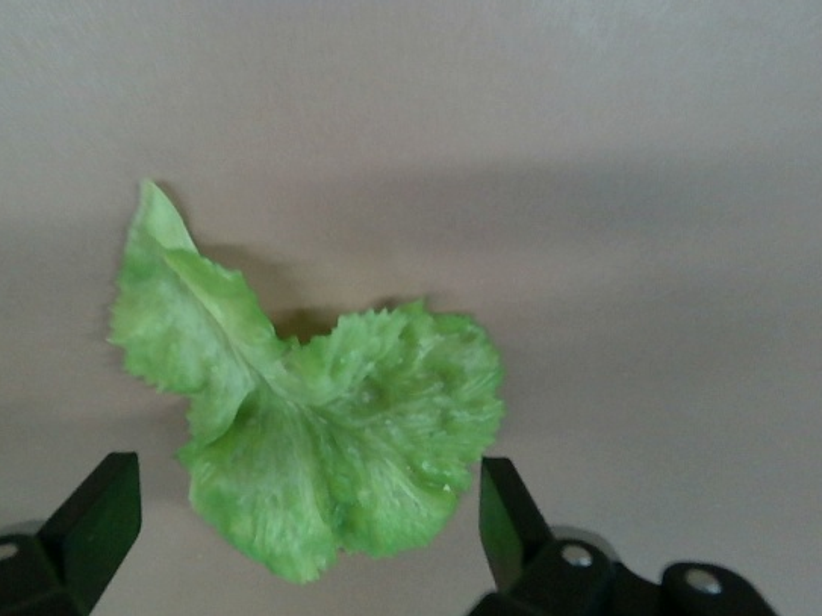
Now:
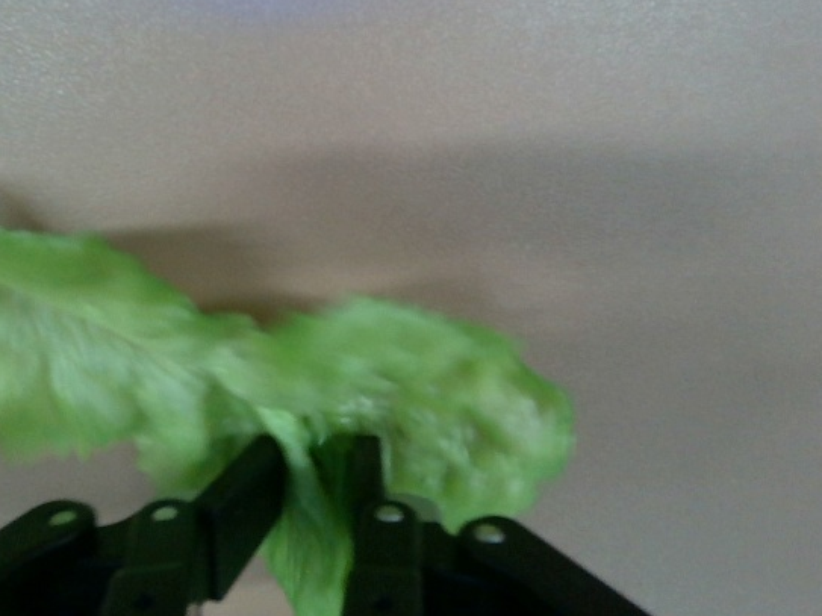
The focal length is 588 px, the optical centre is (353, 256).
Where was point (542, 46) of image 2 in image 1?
[489, 142]
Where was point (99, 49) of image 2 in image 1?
[193, 150]
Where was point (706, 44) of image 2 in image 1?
[604, 138]
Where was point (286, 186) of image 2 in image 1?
[315, 238]
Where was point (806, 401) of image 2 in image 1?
[691, 387]
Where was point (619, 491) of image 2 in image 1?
[554, 452]
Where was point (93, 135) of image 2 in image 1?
[187, 206]
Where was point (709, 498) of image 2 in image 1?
[622, 459]
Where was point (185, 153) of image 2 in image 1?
[248, 217]
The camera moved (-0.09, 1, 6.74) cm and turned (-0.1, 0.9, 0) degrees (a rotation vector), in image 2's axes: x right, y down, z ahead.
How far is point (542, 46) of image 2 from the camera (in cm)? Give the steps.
In image 1: (489, 142)
Lens distortion: small
Corrected for the turn = (489, 142) rotated by (0.1, -0.9, 0) degrees = (479, 141)
Parallax in y = 141 - 46 = 95 px
Pixels from centre = 141 - 256 = -115 px
Depth = (focal length · move down - pixels from centre · move ahead) / parallax = (588 · 1 - (-115) · 6.74) / 95 = (588 - (-775.1)) / 95 = 1363.1 / 95 = 14.3 cm
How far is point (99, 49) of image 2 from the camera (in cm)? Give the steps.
In image 1: (193, 150)
Lens distortion: small
Corrected for the turn = (193, 150) rotated by (0.1, -0.9, 0) degrees = (183, 148)
Parallax in y = 148 - 49 = 99 px
Pixels from centre = 148 - 256 = -108 px
Depth = (focal length · move down - pixels from centre · move ahead) / parallax = (588 · 1 - (-108) · 6.74) / 99 = (588 - (-727.92)) / 99 = 1315.92 / 99 = 13.3 cm
